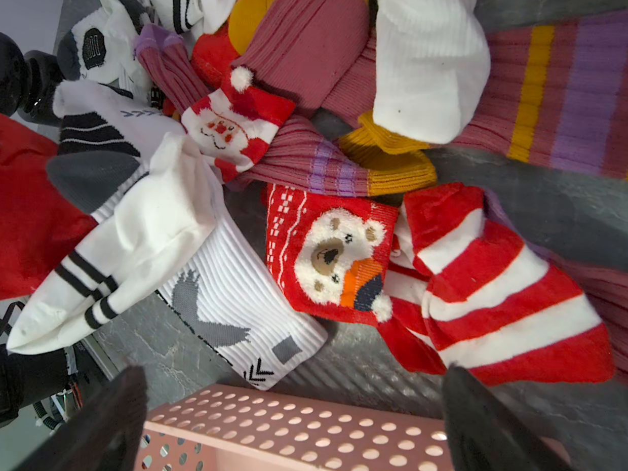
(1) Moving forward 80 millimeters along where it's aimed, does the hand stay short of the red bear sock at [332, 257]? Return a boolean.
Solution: True
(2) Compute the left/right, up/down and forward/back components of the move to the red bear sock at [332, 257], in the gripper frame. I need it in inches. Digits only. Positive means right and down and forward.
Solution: +1.0, +1.7, +4.6
